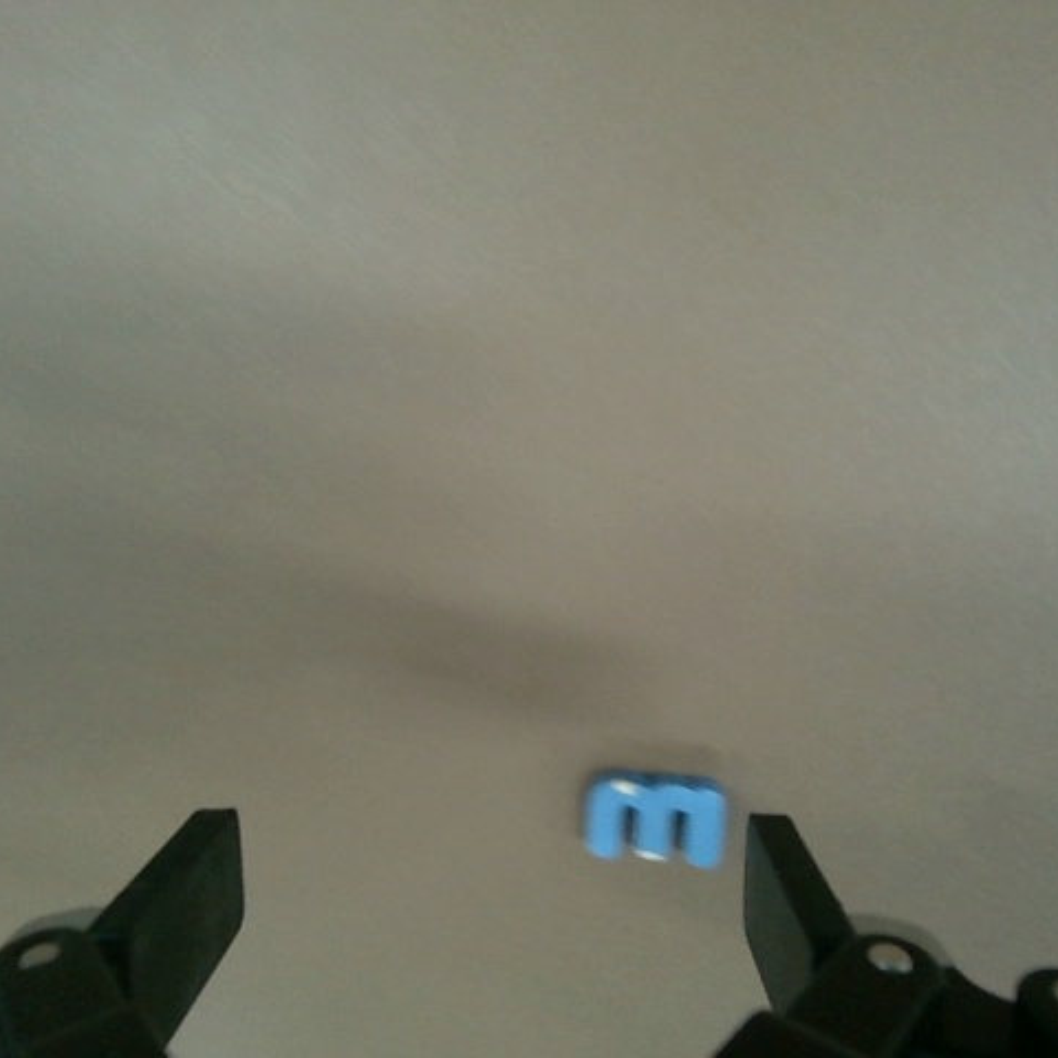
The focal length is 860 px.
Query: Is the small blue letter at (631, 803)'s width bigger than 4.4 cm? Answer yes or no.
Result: No
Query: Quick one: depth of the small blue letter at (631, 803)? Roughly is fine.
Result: 0.24 m
